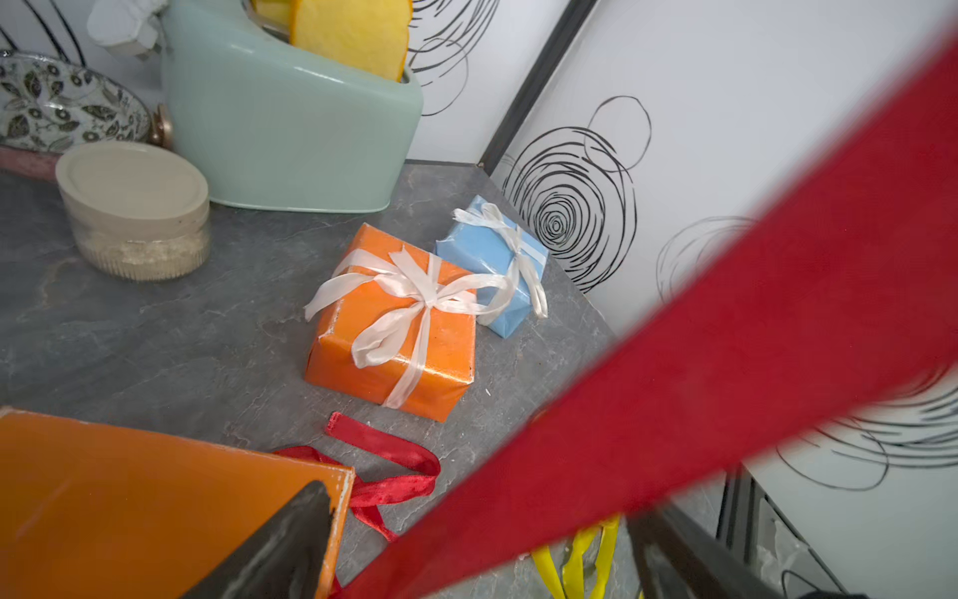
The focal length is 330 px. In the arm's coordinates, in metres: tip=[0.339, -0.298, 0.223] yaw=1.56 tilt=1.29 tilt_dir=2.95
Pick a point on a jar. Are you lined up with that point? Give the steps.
Jar: at (134, 192)
Where the gripper would land if lowered straight down: (310, 584)
Gap right in the picture ≈ -0.197 m
Gap up in the picture ≈ 0.189 m
Picture right, in the arm's axes = (cos(yaw), sin(yaw)) = (cos(1.56), sin(1.56)) = (0.011, 1.000)
Picture up, in the arm's axes = (-sin(yaw), cos(yaw)) = (-1.000, 0.011)
Move = gap right × picture right + gap up × picture up = -0.197 × (0.011, 1.000) + 0.189 × (-1.000, 0.011) = (-0.191, -0.195) m
New position = tip + move = (0.339, -0.298) + (-0.191, -0.195) = (0.148, -0.493) m
Distance to move = √((-0.191)² + (-0.195)²) = 0.273 m
Lined up (within 0.02 m)? 0.273 ≥ 0.02, so no
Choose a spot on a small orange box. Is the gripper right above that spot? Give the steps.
Small orange box: at (354, 313)
Where the gripper would land if lowered straight down: (310, 584)
Gap right in the picture ≈ -0.033 m (measured in the arm's xy plane; from this camera angle, the point appears right of the landing spot)
Gap up in the picture ≈ 0.153 m
Picture right, in the arm's axes = (cos(yaw), sin(yaw)) = (cos(1.56), sin(1.56)) = (0.011, 1.000)
Picture up, in the arm's axes = (-sin(yaw), cos(yaw)) = (-1.000, 0.011)
Move = gap right × picture right + gap up × picture up = -0.033 × (0.011, 1.000) + 0.153 × (-1.000, 0.011) = (-0.153, -0.031) m
New position = tip + move = (0.339, -0.298) + (-0.153, -0.031) = (0.186, -0.329) m
Distance to move = √((-0.153)² + (-0.031)²) = 0.156 m
Lined up (within 0.02 m)? 0.156 ≥ 0.02, so no
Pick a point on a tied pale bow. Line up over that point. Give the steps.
Tied pale bow: at (400, 277)
Where the gripper would land if lowered straight down: (310, 584)
Gap right in the picture ≈ -0.004 m
Gap up in the picture ≈ 0.199 m
Picture right, in the arm's axes = (cos(yaw), sin(yaw)) = (cos(1.56), sin(1.56)) = (0.011, 1.000)
Picture up, in the arm's axes = (-sin(yaw), cos(yaw)) = (-1.000, 0.011)
Move = gap right × picture right + gap up × picture up = -0.004 × (0.011, 1.000) + 0.199 × (-1.000, 0.011) = (-0.199, -0.002) m
New position = tip + move = (0.339, -0.298) + (-0.199, -0.002) = (0.140, -0.300) m
Distance to move = √((-0.199)² + (-0.002)²) = 0.199 m
Lined up before the move (within 0.02 m)? 0.199 ≥ 0.02, so no
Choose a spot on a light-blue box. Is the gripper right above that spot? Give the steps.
Light-blue box: at (474, 246)
Where the gripper would land if lowered straight down: (310, 584)
Gap right in the picture ≈ 0.076 m
Gap up in the picture ≈ 0.300 m
Picture right, in the arm's axes = (cos(yaw), sin(yaw)) = (cos(1.56), sin(1.56)) = (0.011, 1.000)
Picture up, in the arm's axes = (-sin(yaw), cos(yaw)) = (-1.000, 0.011)
Move = gap right × picture right + gap up × picture up = 0.076 × (0.011, 1.000) + 0.300 × (-1.000, 0.011) = (-0.299, 0.079) m
New position = tip + move = (0.339, -0.298) + (-0.299, 0.079) = (0.040, -0.219) m
Distance to move = √((-0.299)² + 0.079²) = 0.309 m
Lined up (within 0.02 m)? 0.309 ≥ 0.02, so no
